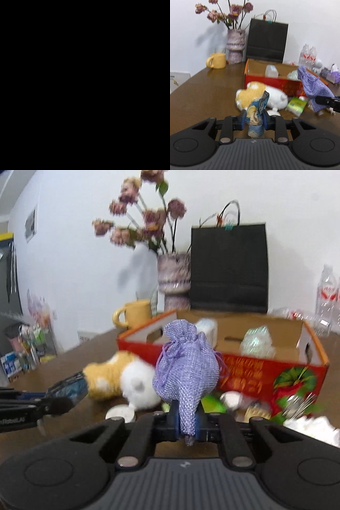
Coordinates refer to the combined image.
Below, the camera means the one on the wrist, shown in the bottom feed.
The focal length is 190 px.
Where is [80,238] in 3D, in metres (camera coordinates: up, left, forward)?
(0.659, 0.579, 1.027)

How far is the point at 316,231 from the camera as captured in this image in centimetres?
43.5

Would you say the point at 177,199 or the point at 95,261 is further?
the point at 95,261

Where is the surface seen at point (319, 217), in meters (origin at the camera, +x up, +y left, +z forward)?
(0.432, -0.479, 0.406)

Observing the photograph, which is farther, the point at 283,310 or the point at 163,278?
the point at 163,278

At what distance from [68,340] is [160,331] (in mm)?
1331

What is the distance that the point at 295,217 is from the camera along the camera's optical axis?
45.9 centimetres

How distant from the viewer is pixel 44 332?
1.572 metres

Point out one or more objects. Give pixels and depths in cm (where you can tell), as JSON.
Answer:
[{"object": "purple drawstring pouch", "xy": [187, 368]}, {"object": "red cardboard box", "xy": [314, 353], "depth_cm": 25.0}, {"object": "white round disc", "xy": [120, 413]}]

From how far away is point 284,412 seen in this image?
0.577ft

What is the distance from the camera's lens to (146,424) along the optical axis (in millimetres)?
83

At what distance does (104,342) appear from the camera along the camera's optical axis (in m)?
0.544

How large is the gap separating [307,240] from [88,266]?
112.0 centimetres

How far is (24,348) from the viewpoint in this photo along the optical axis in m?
1.591

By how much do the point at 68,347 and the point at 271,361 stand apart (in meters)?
1.656

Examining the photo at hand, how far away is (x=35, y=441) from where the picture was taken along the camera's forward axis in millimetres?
198

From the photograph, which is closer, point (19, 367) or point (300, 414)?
point (300, 414)

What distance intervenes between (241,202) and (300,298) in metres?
0.406
